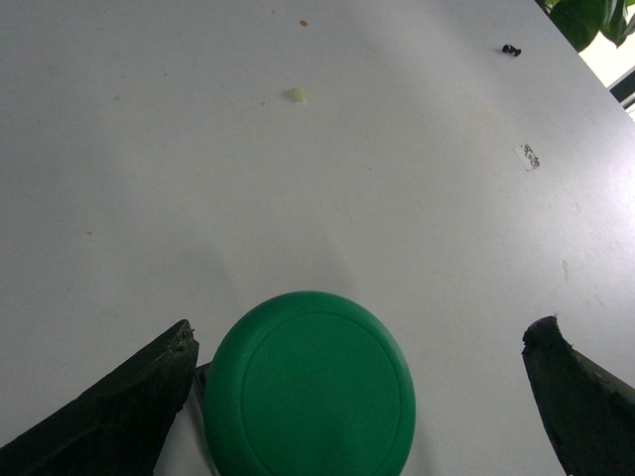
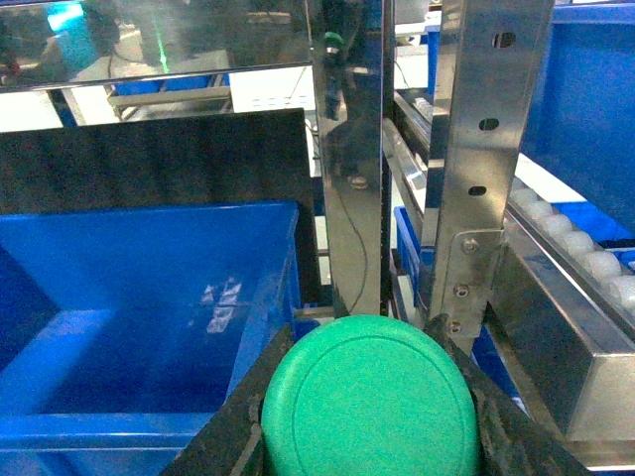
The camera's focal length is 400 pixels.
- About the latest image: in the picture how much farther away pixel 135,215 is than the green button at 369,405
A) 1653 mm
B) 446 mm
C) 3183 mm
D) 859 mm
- B
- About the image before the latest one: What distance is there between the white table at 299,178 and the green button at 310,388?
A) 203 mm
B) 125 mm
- B
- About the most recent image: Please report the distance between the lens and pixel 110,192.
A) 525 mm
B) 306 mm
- A
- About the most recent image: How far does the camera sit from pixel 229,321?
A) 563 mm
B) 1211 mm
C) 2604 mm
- A
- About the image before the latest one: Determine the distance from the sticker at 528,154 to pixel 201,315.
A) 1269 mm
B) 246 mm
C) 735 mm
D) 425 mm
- B
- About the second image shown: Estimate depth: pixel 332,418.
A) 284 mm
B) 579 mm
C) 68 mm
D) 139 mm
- C
